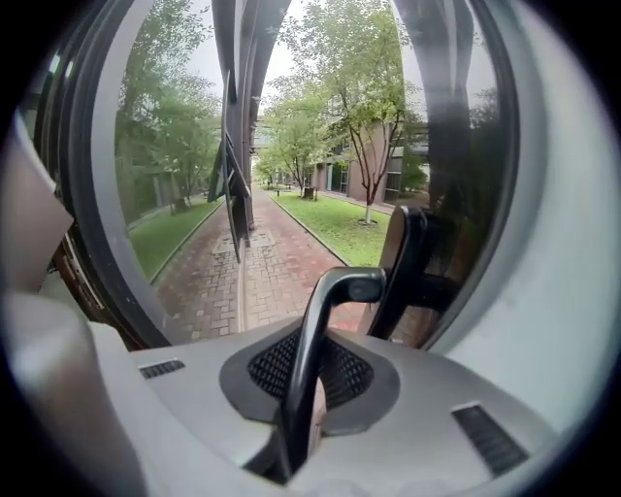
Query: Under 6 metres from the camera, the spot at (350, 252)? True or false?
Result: true
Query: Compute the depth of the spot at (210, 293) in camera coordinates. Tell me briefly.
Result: Depth: 1.51 metres.
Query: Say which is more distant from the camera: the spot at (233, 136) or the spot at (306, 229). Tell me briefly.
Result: The spot at (306, 229) is more distant.
